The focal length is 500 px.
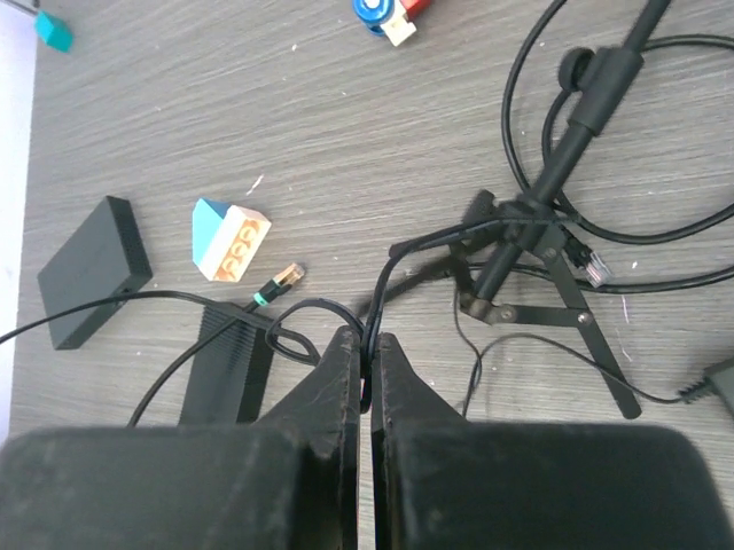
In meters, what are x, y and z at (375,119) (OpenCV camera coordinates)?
(0.007, -0.118, 0.378)

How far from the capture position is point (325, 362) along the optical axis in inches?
4.43

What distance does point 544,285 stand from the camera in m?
0.301

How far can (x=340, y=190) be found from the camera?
39.0cm

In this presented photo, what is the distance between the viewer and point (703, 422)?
0.251 m

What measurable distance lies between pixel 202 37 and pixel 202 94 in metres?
0.060

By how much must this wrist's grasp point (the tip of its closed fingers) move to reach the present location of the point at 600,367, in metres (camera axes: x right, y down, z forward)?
(0.125, 0.030, 0.113)

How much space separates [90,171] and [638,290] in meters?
0.587

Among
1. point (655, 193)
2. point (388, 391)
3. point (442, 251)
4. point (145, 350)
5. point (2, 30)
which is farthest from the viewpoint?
point (2, 30)

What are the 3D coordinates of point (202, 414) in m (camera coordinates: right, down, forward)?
(-0.137, 0.117, 0.415)

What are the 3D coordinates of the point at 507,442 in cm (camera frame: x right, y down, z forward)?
(1.0, 1.1, 3.3)

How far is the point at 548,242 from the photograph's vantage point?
0.786 ft

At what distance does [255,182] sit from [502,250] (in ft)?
0.870

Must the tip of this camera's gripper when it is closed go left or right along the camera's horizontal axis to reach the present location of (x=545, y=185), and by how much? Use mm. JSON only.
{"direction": "right", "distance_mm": 85}

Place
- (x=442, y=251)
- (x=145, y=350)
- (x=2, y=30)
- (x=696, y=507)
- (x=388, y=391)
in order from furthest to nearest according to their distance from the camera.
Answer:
(x=2, y=30) > (x=145, y=350) > (x=442, y=251) > (x=388, y=391) > (x=696, y=507)

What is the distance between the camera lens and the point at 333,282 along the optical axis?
386 mm

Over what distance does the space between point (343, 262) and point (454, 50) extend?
172 millimetres

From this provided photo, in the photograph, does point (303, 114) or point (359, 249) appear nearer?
point (359, 249)

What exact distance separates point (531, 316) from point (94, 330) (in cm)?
48.8

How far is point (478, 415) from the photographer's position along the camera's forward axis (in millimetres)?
316

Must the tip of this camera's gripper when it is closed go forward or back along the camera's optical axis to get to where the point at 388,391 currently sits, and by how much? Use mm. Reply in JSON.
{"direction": "back", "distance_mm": 56}

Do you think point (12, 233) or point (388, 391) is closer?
point (388, 391)

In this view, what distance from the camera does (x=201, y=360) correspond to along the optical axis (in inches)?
16.55

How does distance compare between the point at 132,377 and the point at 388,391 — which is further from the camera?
the point at 132,377

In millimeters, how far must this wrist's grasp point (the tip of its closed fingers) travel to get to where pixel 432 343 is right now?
195

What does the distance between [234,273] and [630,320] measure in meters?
0.310

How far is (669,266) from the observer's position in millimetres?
266
